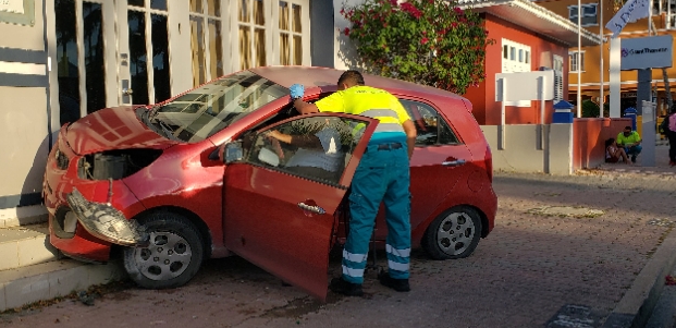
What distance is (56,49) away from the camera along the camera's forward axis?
7266 mm

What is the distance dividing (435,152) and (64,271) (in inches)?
129

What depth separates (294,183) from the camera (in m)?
5.19

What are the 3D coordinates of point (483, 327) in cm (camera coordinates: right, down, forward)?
(98, 110, 488)

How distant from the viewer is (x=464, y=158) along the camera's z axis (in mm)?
6576

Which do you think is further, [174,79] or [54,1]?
[174,79]

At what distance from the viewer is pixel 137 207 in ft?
17.4

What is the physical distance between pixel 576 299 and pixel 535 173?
29.8 feet

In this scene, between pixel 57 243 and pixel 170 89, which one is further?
pixel 170 89

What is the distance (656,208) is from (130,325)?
817 centimetres

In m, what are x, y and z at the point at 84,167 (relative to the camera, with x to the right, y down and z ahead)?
(-1.94, 0.02, 5.44)

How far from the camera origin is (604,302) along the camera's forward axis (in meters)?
5.54

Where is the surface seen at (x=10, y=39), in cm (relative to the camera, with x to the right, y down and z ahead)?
(-301, -114, 651)

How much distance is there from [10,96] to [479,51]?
824cm

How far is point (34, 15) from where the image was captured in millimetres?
6751

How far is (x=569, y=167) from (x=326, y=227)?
10398 millimetres

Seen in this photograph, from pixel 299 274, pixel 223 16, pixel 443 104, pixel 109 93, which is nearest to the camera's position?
pixel 299 274

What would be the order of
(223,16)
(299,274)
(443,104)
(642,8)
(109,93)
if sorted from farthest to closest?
(642,8) → (223,16) → (109,93) → (443,104) → (299,274)

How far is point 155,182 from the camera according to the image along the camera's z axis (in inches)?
211

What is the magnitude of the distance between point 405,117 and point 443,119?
34.9 inches

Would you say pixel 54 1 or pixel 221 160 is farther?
pixel 54 1

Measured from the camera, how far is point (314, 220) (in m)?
5.02

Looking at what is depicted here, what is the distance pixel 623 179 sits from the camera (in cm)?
1408
